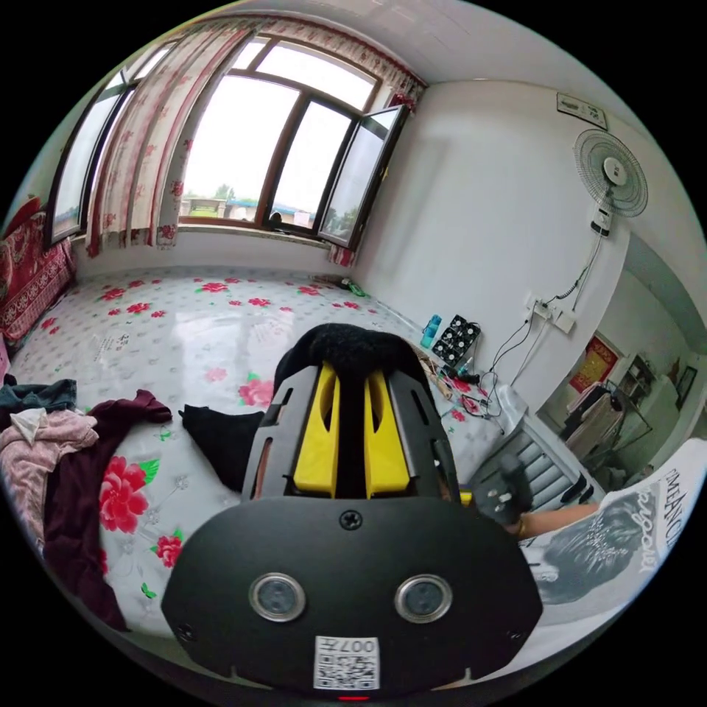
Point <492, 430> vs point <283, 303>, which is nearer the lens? point <492, 430>
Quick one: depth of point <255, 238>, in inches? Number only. 52.5
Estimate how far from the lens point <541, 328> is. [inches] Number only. 34.5
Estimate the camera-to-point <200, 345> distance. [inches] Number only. 25.9
